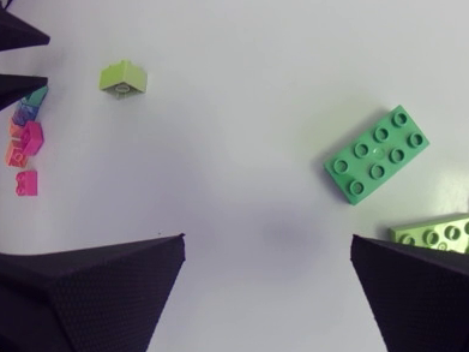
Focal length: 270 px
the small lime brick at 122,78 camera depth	186mm
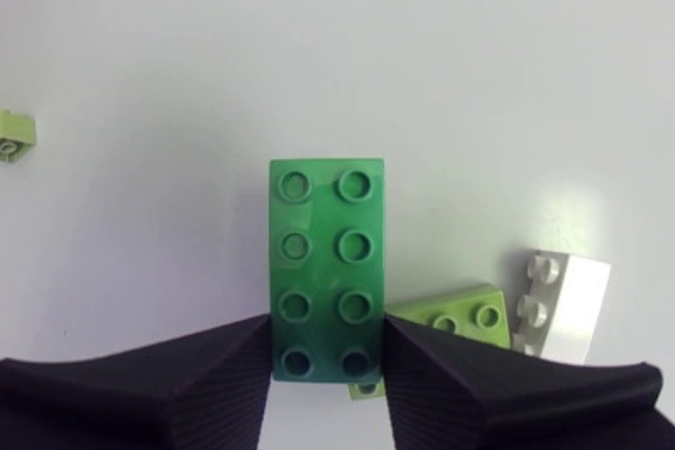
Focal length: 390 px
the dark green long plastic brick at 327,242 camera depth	107mm
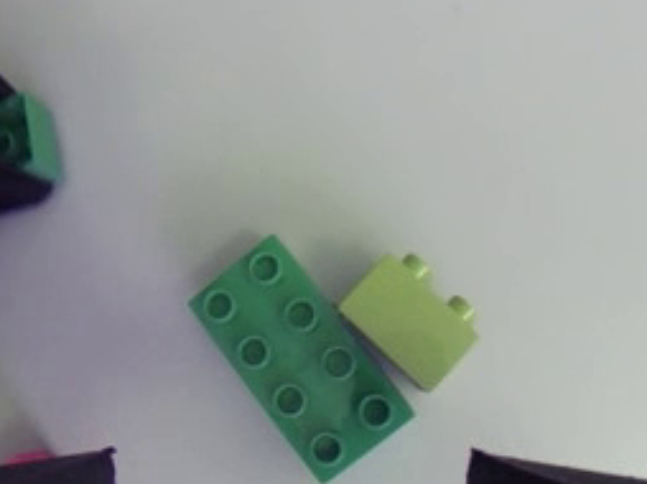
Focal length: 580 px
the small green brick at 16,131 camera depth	177mm
